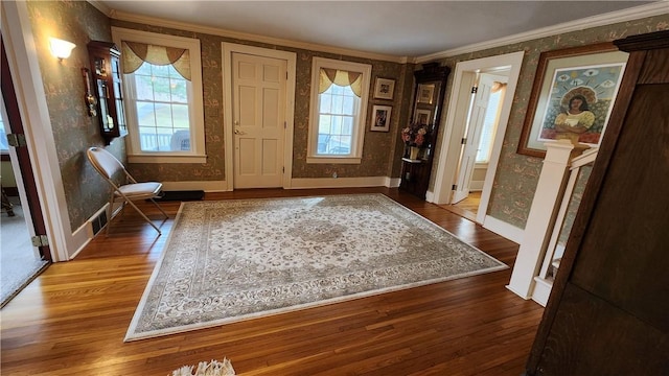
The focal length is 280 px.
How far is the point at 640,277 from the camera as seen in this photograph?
41.6 inches

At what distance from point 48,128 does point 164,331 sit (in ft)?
5.86

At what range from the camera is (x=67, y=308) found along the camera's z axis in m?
1.76

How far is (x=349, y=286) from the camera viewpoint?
7.18 ft

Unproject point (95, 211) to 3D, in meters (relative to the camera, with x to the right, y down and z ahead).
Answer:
(-2.41, 0.24, 2.81)

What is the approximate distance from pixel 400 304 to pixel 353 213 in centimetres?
179

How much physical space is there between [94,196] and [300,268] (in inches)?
89.2

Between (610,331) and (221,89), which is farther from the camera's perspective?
(221,89)

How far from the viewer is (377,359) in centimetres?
156

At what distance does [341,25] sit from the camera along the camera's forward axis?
327cm

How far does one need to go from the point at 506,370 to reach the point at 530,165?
2.42 metres

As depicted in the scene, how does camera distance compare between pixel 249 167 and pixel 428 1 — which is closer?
pixel 428 1

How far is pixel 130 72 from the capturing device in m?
3.61

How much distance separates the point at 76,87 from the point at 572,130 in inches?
185

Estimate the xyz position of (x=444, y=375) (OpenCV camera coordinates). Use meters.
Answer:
(0.59, 1.00, 1.49)

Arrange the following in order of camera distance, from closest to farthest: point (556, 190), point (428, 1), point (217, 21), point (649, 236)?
1. point (649, 236)
2. point (556, 190)
3. point (428, 1)
4. point (217, 21)

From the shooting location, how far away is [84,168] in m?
2.62

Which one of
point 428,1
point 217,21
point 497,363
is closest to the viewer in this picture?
point 497,363

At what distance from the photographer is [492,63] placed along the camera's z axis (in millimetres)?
3576

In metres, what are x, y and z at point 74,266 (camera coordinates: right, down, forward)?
(-2.05, 0.62, 2.20)

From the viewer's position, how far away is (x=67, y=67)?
2.37 m

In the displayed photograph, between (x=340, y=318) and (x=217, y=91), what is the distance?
11.7 ft

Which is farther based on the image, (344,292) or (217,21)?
(217,21)
